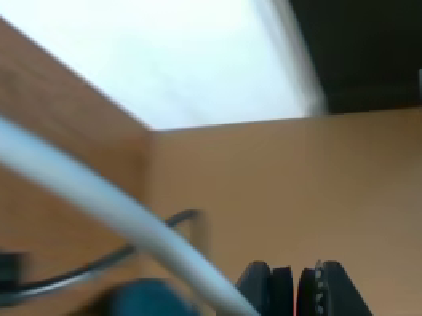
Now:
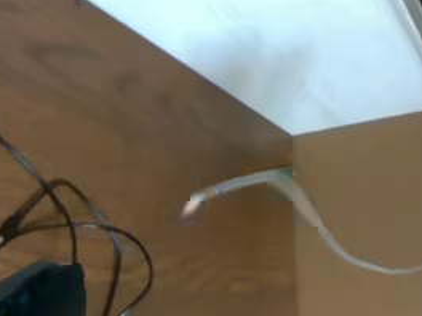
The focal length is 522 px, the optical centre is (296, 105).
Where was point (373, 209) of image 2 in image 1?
[226, 212]
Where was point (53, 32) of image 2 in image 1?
out of view
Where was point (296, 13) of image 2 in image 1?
[165, 8]
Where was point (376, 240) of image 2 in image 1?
[226, 242]
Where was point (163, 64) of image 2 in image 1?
[12, 42]
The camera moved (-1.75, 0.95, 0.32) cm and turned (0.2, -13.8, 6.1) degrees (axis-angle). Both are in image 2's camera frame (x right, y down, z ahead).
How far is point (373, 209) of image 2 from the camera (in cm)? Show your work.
Match in image 1: (226, 212)
Lens distortion: small
Without the rotation = (226, 212) rotated by (-0.2, 13.8, -6.1) degrees = (364, 214)
Shift in x = 364 - 373 = -9 px, too small to triangulate
Depth ≈ 107.5 cm
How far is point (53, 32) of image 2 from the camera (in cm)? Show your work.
Match in image 1: out of view, so can't triangulate
Depth ≈ 61.7 cm
